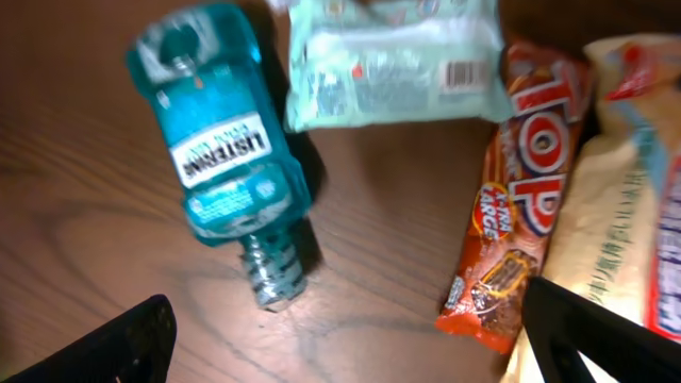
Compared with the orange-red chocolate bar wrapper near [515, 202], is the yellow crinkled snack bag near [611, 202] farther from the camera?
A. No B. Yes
A. No

